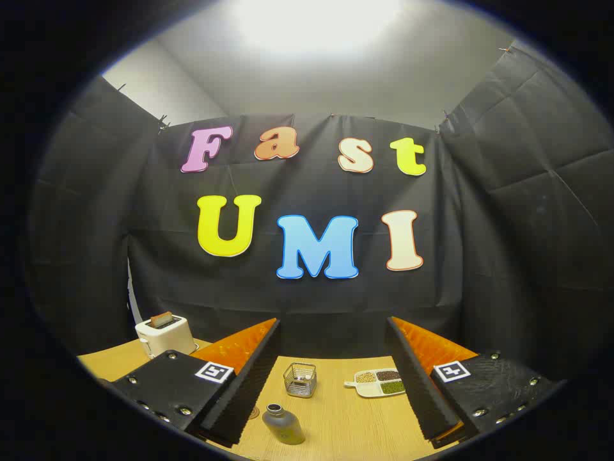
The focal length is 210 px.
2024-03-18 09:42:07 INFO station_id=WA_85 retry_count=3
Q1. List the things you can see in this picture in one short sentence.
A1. There are colourful letters on black cloth, a white toaster, a small wire basket, a grey bottle, a white divided dish and two gripper fingers over a wooden table.

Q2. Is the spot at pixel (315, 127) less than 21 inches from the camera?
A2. no

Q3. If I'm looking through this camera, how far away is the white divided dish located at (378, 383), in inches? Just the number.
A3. 16.8

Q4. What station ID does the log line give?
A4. The station ID in the log line is WA_85.

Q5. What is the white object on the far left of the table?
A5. A toaster with bread in it

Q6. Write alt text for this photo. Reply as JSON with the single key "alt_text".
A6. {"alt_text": "Wide-angle view from a gripper above a wooden table, with colourful letters on a black cloth backdrop."}

